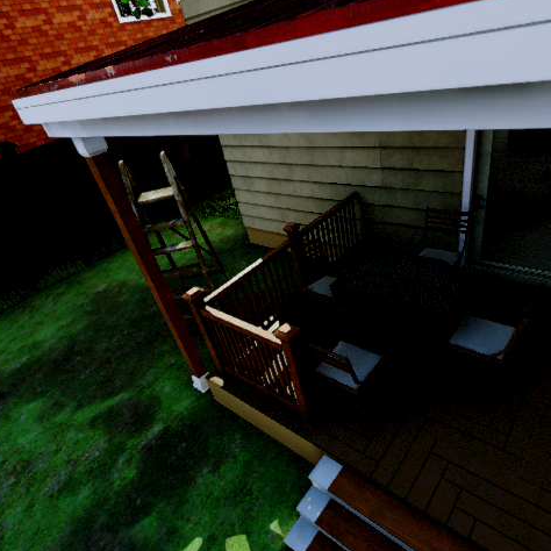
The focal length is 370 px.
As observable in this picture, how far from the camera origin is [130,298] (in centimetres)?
659

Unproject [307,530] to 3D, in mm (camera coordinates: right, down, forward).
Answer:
(254, 1982, 2780)

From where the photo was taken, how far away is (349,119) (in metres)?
1.19

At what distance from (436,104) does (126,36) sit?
48.4 feet

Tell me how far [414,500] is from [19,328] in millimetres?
6685

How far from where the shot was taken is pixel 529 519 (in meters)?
2.20

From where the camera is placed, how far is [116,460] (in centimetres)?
379

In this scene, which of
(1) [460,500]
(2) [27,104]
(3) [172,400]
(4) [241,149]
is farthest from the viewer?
(4) [241,149]

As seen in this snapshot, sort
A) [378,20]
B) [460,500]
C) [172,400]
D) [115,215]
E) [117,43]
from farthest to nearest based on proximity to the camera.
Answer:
[117,43] > [172,400] > [115,215] > [460,500] > [378,20]

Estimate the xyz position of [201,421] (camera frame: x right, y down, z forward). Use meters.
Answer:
(-0.77, 1.57, 3.96)

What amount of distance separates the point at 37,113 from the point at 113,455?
10.4ft

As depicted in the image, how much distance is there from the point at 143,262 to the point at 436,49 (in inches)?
121

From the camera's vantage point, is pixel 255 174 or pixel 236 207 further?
pixel 236 207

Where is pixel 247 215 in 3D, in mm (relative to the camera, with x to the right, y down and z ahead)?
(-503, -1099, 7051)

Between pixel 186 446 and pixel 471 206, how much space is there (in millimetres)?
4063

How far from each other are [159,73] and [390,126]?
3.19ft

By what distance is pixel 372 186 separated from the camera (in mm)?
4891

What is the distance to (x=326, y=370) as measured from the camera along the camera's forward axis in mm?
2998

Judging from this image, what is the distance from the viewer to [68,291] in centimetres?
735

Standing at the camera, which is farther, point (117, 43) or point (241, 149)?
point (117, 43)

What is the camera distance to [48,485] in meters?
3.73

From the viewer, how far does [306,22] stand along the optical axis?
1.03 metres
